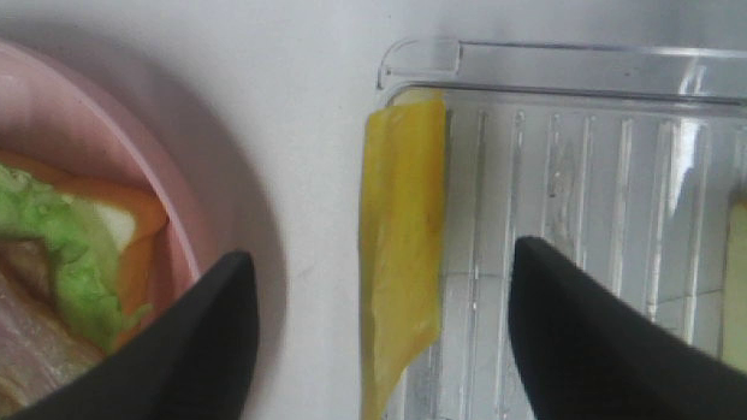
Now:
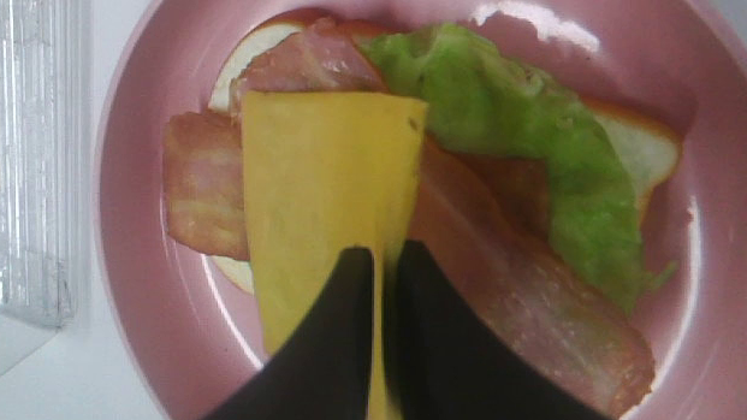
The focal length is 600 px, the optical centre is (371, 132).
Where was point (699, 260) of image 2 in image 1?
hidden
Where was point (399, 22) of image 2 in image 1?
out of view
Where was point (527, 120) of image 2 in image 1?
[21, 210]
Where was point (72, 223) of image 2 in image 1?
out of view
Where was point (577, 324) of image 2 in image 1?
[67, 364]
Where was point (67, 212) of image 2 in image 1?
out of view
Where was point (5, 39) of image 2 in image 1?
out of view
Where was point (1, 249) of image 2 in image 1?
out of view
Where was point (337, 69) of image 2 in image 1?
out of view
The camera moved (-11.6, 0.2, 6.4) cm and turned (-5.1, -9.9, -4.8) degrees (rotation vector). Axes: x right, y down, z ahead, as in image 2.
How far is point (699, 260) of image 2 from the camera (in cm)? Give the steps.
In image 1: hidden, so can't triangulate
Depth ~ 16.0 cm
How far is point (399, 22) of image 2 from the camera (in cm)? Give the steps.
In image 1: out of view, so can't triangulate
Depth ~ 18.2 cm
